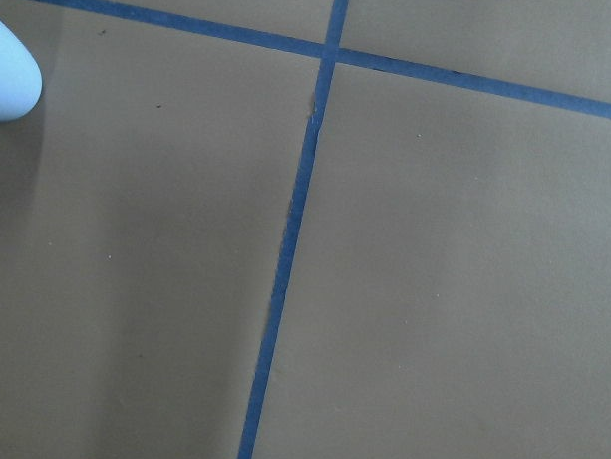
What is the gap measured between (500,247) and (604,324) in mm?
91

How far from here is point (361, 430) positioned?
0.33 meters

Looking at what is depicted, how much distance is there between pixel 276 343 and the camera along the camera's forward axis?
32.8 centimetres

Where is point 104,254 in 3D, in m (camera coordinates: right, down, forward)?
(-0.143, 0.018, 0.328)

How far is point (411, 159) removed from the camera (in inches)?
12.70

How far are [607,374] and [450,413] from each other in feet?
0.38

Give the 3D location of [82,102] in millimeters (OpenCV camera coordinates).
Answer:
(-158, -90, 325)

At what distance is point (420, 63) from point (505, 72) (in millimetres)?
60

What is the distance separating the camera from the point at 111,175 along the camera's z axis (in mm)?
326

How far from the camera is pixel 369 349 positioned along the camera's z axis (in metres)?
0.33

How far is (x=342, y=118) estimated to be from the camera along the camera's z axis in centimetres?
32.3

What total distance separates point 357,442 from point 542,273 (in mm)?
177

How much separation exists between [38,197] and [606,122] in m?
0.40

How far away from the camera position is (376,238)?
0.33 metres

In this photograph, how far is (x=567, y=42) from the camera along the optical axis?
0.32 meters

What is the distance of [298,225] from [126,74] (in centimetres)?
16.1

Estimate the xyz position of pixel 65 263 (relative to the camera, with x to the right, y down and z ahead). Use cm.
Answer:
(-17.1, 2.5, 32.8)

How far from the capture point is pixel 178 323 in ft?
1.08
